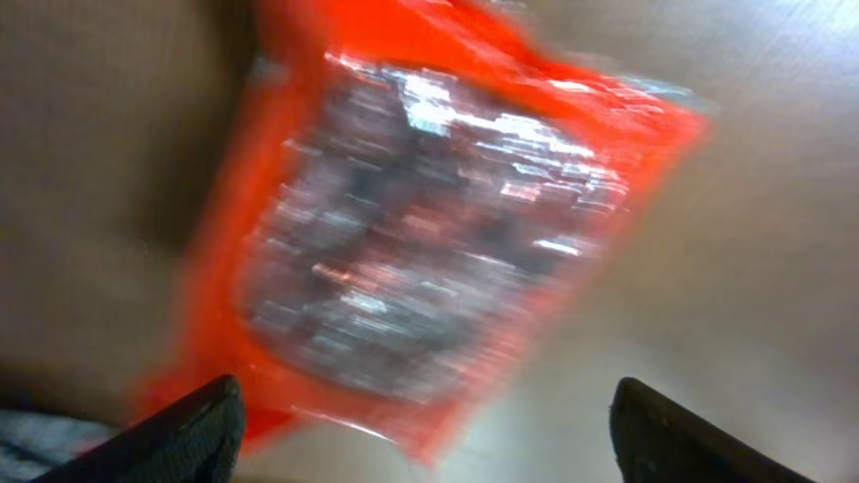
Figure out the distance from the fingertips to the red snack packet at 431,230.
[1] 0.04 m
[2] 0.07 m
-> [2] 0.07 m
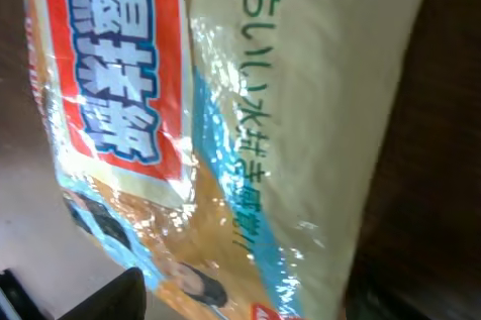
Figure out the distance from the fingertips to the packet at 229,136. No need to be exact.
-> 0.05 m
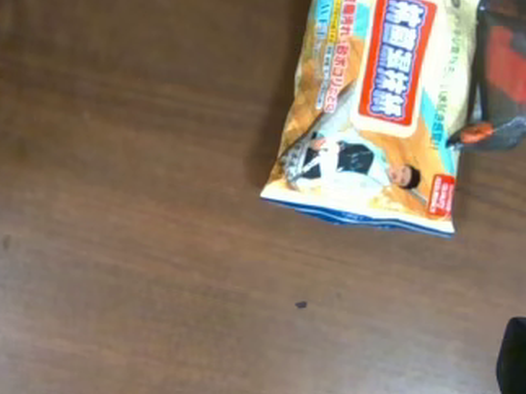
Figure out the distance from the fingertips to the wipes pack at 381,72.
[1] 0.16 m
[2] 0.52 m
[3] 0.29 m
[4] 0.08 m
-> [3] 0.29 m
